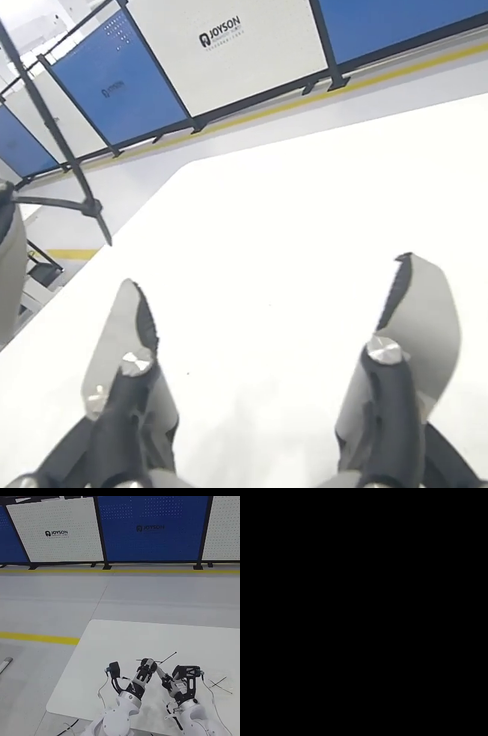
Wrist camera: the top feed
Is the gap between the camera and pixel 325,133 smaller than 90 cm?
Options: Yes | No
Yes
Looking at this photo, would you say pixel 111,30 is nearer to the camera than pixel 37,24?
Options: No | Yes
Yes
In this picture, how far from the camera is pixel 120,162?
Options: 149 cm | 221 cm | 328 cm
328 cm
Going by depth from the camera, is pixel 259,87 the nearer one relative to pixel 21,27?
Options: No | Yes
Yes
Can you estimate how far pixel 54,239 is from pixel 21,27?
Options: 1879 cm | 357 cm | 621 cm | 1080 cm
357 cm
